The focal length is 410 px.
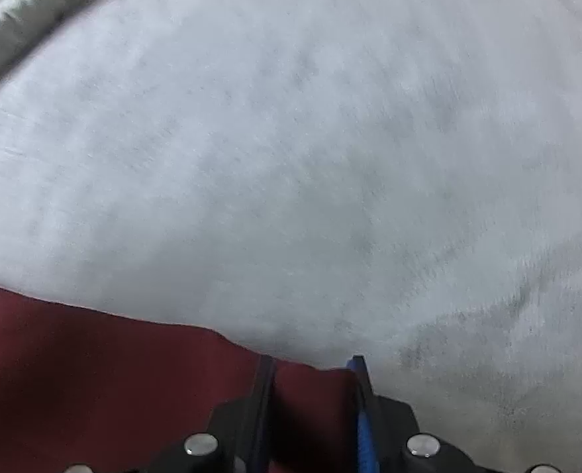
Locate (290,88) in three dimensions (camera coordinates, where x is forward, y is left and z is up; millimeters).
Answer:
(294, 1, 112)

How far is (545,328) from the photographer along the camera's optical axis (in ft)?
0.50

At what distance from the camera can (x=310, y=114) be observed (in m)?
0.27

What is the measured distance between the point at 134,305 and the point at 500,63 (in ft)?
0.97

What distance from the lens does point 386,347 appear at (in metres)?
0.17

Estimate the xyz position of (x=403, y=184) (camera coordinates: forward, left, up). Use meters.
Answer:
(0.216, -0.061, 0.029)

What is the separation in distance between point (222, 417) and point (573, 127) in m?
0.25

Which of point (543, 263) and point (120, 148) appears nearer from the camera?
point (543, 263)

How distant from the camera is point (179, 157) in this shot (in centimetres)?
29.5

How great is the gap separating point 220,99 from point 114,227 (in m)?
0.13

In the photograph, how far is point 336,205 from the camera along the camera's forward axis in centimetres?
22.2

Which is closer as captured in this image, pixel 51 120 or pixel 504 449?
pixel 504 449

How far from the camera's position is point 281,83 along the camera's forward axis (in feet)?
0.99

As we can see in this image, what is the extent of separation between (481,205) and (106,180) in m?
0.28

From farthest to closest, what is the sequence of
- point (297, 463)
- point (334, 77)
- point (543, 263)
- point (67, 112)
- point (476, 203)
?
point (67, 112) > point (334, 77) > point (476, 203) > point (543, 263) > point (297, 463)

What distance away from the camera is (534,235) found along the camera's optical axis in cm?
17.7

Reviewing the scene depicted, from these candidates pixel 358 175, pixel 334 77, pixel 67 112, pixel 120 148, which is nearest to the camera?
pixel 358 175

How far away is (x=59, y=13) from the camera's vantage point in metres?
0.59

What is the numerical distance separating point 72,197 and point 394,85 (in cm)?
27.8

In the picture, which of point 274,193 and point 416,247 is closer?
point 416,247

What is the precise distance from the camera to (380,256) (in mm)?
198

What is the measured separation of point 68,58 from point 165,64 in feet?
0.81

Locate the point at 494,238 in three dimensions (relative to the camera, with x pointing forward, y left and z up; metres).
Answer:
(0.183, -0.100, 0.001)
